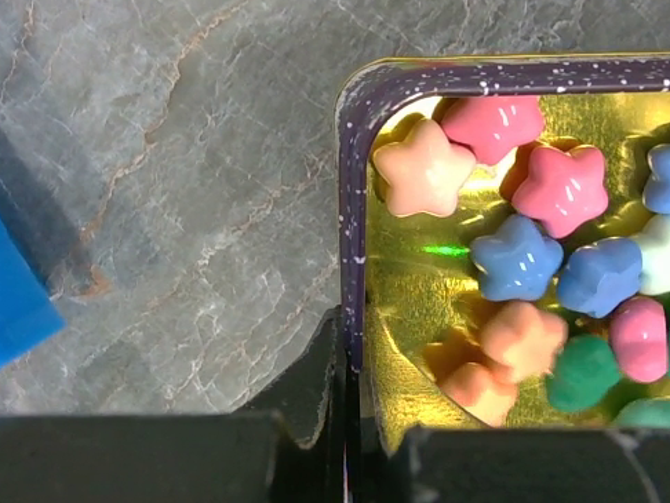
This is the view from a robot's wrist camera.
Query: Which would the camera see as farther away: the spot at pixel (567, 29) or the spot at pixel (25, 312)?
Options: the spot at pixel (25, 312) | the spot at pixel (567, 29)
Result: the spot at pixel (25, 312)
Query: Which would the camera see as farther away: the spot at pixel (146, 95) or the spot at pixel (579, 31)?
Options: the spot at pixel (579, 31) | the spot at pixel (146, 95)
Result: the spot at pixel (146, 95)
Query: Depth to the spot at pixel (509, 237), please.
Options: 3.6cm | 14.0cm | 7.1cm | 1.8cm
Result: 14.0cm
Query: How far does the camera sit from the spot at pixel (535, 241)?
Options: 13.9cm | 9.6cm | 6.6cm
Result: 13.9cm
